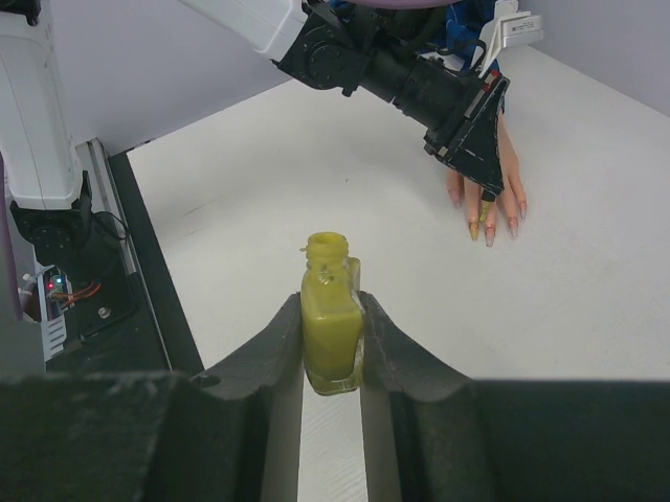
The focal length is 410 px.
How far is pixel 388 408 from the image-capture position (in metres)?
0.062

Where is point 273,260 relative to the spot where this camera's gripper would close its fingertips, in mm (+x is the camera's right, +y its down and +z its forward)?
(-78, -11, 371)

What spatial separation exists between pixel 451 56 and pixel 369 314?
734 millimetres

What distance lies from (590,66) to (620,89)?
5.8 centimetres

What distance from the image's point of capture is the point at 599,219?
1.600ft

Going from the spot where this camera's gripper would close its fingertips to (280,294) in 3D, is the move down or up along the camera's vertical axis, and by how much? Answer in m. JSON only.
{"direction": "down", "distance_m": 0.029}

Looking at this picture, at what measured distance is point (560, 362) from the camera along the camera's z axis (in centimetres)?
39.9

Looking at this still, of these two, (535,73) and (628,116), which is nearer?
(628,116)

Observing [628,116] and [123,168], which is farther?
[123,168]

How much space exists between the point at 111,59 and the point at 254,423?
781mm

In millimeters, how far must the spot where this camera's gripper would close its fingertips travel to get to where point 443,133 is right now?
316

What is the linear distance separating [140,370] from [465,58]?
0.661 meters

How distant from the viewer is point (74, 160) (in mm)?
411

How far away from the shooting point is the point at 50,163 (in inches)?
15.32

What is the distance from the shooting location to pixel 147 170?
2.176ft

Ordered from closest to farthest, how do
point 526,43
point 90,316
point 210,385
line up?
point 210,385 → point 526,43 → point 90,316

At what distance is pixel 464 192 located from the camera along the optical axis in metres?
0.525

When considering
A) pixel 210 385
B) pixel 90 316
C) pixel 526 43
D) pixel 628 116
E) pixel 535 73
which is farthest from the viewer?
pixel 535 73

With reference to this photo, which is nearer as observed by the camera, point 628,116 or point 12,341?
point 12,341

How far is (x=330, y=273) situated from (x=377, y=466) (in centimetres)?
5.4

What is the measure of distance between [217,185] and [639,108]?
0.626 meters

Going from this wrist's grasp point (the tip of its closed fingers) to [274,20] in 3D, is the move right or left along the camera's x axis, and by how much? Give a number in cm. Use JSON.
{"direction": "left", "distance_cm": 5.0}

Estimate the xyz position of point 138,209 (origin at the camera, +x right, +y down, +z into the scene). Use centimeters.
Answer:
(-30.0, -7.0, 61.8)

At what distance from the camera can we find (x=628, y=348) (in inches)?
15.63

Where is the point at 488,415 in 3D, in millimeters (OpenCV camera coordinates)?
(12, 13, 33)

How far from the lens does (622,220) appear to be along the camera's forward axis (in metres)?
0.482

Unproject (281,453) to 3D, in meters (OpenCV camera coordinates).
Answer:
(-0.011, 0.040, 0.082)
